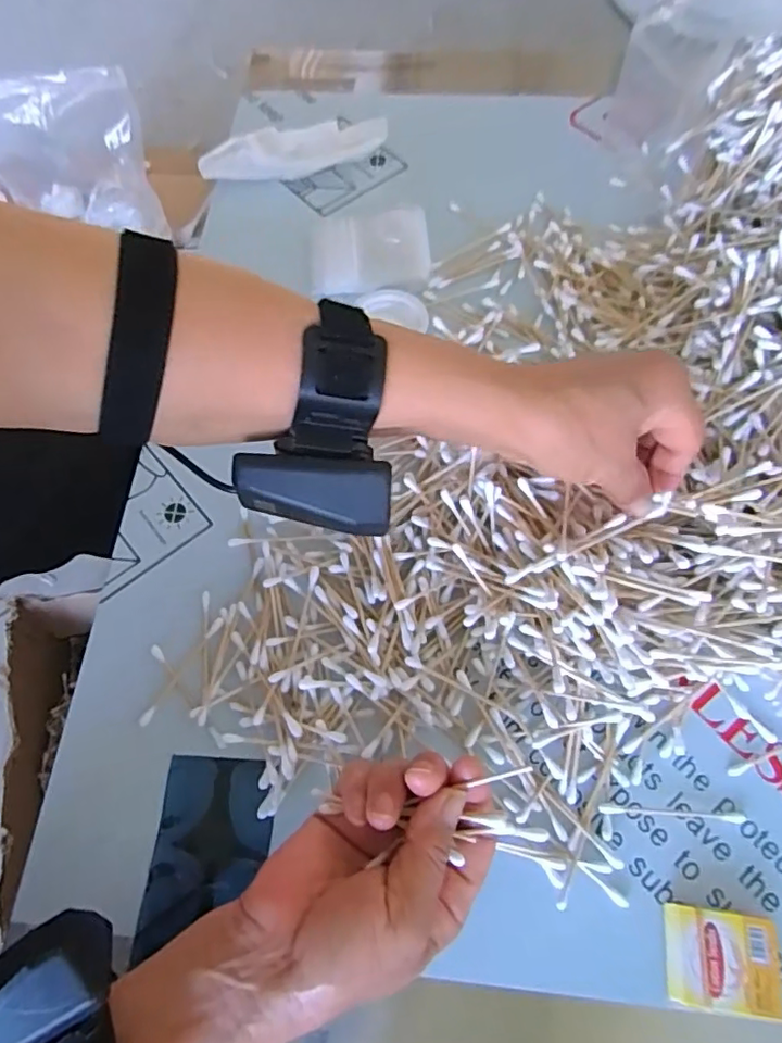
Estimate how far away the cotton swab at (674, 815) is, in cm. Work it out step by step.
Opposite edges: (600, 809), (748, 819)
True size ≈ 7.5 cm
Size in the image = √((748 − 600)² + (819 − 809)²) = 148 px
Focal length ≈ 620 px
Distance from the camera = focal length × true size ÷ size in the image = 620 × 7.5 ÷ 148 = 31.4 cm
